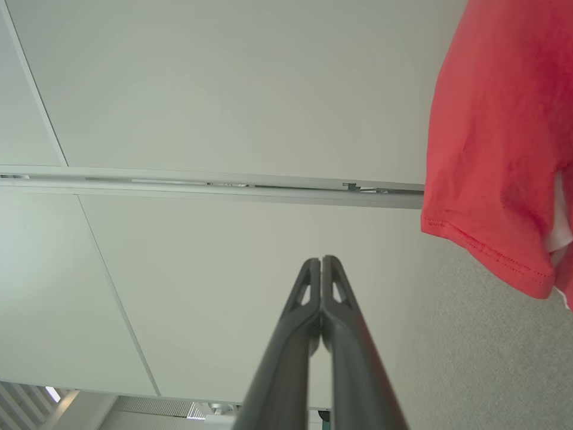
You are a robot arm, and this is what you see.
distance camera to the point at <84, 192> (cm) ... 57
sensor-to-point at <416, 377> distance (cm) ... 42
camera range to the point at <509, 222> (cm) ... 16
the point at <515, 332> depth from viewpoint (cm) ... 20
the point at <398, 45> distance to camera (cm) ... 43
Distance (the point at <515, 332>, the point at <509, 222>) (cm) ... 11
sensor-to-point at <410, 345> distance (cm) ... 46
